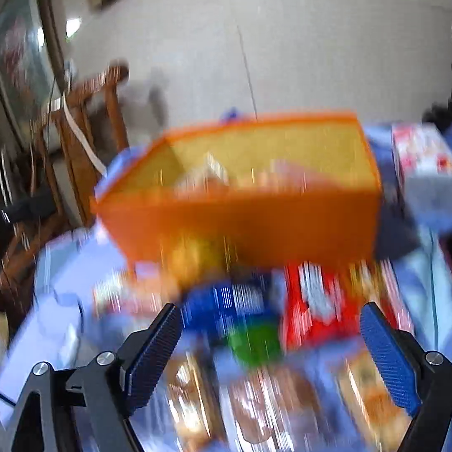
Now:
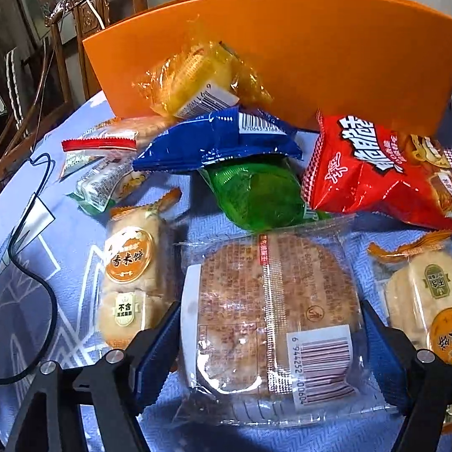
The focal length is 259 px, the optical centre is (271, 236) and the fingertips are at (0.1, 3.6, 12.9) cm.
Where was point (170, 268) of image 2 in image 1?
[209, 388]
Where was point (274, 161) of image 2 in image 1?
[260, 315]
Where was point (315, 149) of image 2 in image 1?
[284, 299]
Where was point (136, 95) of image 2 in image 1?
[145, 253]
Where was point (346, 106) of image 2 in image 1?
[302, 254]
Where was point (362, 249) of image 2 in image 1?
[321, 366]
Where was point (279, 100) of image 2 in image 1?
[255, 250]
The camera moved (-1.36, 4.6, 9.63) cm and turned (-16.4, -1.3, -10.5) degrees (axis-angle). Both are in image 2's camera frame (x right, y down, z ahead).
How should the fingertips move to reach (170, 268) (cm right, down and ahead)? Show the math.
Same point in image 1: (209, 388)
Lens distortion: too large to triangulate
Estimated depth ≈ 12.8 cm
Right of the camera ≈ -5.3 cm
Down from the camera ≈ 1.7 cm
Offset = (right, down, depth) − fingertips = (-5.3, 1.7, 12.8) − (0.1, 3.6, 12.9) = (-5.4, -1.9, -0.1) cm
Between the fingers? no
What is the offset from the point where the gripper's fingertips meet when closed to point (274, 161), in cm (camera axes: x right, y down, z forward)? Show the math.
Same point in image 1: (260, 315)
Lens distortion: too large to triangulate
Estimated depth ≈ 13.6 cm
Right of the camera ≈ 0.1 cm
Down from the camera ≈ -4.1 cm
Offset = (right, down, depth) − fingertips = (0.1, -4.1, 13.6) − (0.1, 3.6, 12.9) = (0.0, -7.7, 0.7) cm
Between the fingers? no
